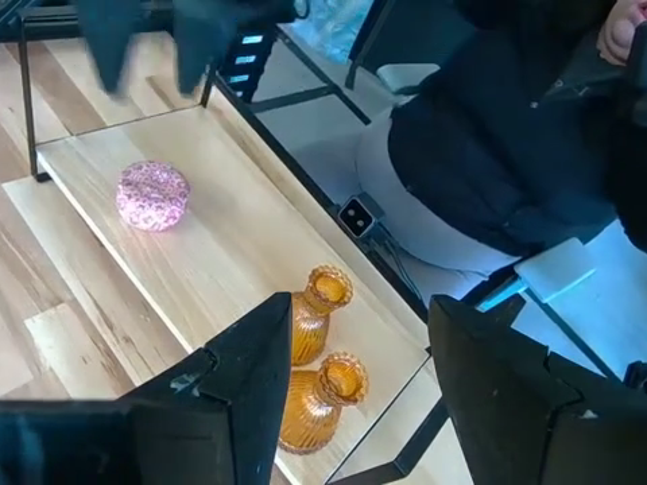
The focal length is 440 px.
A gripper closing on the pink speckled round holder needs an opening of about 0.059 meters.
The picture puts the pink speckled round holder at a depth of 0.392 meters.
